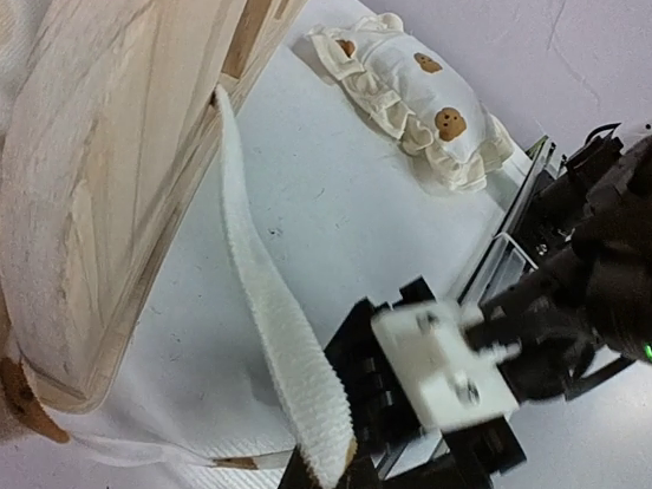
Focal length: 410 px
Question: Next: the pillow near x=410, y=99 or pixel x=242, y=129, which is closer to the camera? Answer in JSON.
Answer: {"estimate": "pixel x=242, y=129"}

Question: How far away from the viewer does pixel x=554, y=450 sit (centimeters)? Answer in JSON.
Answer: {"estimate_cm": 28.5}

